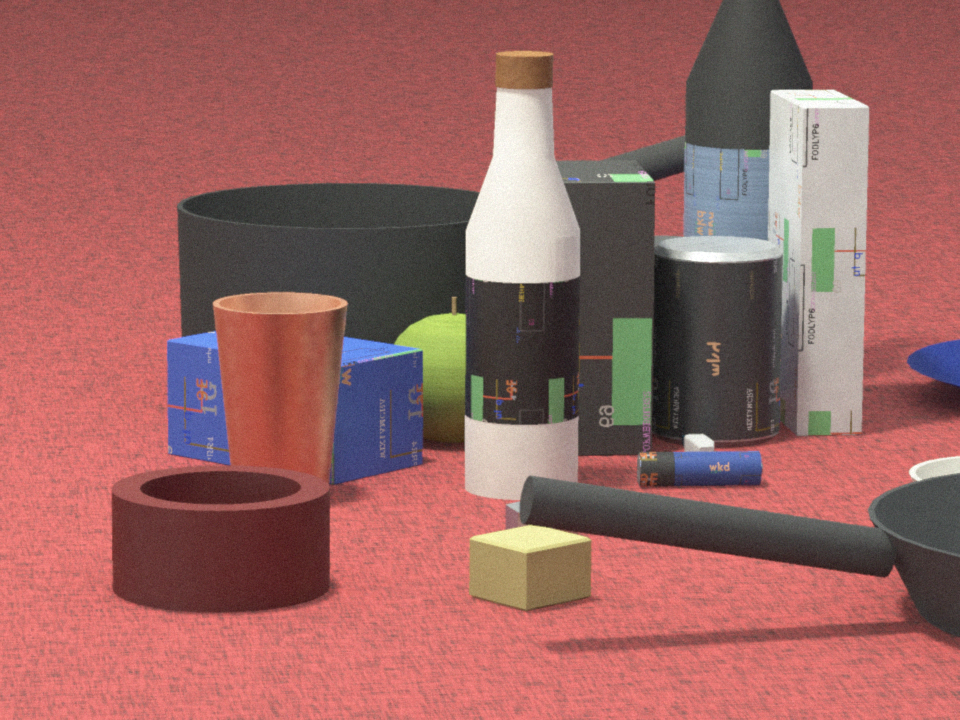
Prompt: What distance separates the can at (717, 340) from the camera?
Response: approx. 2.15 m

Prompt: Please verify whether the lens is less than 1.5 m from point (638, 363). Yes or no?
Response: no

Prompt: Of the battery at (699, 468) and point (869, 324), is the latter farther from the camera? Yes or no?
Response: yes

